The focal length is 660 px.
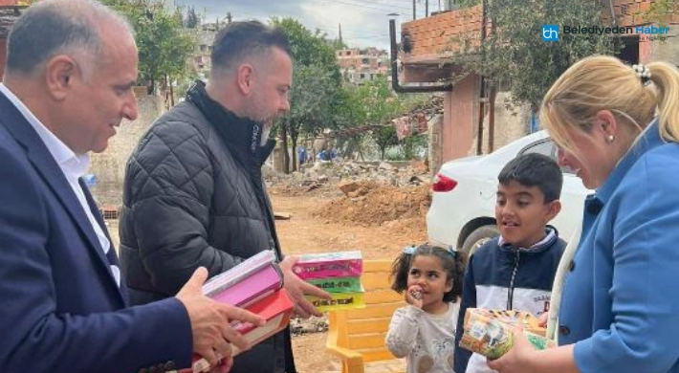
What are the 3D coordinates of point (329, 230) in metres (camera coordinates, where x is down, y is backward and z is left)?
(0.85, -12.84, 0.20)

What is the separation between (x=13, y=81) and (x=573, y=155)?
1297mm

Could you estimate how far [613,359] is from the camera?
1.39 metres

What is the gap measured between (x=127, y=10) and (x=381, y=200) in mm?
8274

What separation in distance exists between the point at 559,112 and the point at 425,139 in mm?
31254

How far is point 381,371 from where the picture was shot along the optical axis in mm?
4145

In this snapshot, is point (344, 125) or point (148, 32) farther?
point (344, 125)

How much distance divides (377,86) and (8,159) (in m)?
37.2

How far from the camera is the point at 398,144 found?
3369 centimetres

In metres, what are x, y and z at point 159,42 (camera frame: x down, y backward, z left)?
(-3.57, -16.28, 4.47)

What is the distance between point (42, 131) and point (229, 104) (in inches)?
38.2

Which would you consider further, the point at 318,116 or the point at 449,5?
the point at 318,116

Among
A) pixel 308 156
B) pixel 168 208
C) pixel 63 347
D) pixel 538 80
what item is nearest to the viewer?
pixel 63 347

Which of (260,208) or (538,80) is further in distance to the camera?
(538,80)

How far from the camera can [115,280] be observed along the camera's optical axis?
1465 millimetres

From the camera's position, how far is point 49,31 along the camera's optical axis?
4.68 feet

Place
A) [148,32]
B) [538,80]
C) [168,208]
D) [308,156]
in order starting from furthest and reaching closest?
[308,156], [148,32], [538,80], [168,208]

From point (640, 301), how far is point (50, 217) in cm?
120

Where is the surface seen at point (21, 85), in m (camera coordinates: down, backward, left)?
(-0.22, -1.40, 0.68)

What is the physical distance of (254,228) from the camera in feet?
7.33

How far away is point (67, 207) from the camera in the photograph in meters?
1.36

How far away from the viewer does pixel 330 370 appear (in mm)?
4648

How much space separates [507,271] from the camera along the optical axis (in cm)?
246
